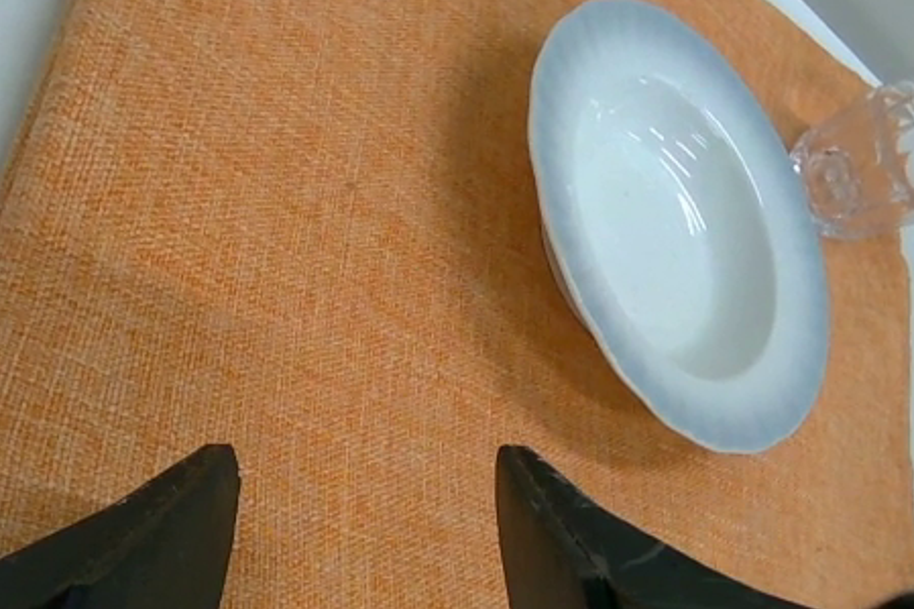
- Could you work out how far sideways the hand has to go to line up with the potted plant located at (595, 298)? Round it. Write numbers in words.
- No potted plant in this image
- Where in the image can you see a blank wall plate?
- Not in view
